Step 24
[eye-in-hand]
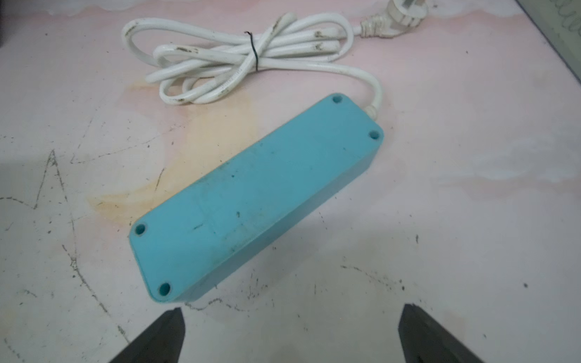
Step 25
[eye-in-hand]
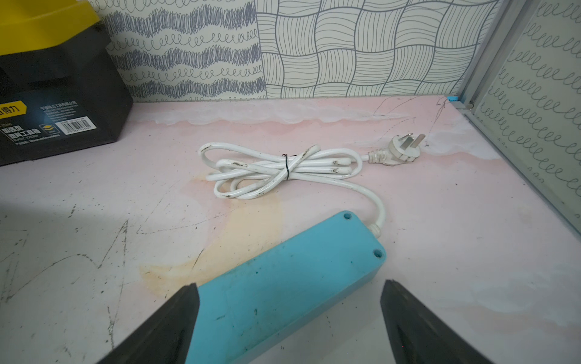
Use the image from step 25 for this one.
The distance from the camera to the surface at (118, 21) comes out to 0.36 meters.
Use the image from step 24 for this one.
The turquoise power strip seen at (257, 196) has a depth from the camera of 0.14 meters.
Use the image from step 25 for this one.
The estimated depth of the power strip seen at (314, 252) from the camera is 0.16 meters.
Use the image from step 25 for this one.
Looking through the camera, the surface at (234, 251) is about 0.20 meters away.
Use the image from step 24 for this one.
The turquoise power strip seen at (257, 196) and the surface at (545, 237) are 0.18 meters apart.
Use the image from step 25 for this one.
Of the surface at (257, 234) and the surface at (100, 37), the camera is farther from the surface at (100, 37).
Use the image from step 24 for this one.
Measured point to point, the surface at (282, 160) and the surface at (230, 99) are 0.10 meters apart.
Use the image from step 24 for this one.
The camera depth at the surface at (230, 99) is 0.21 meters.
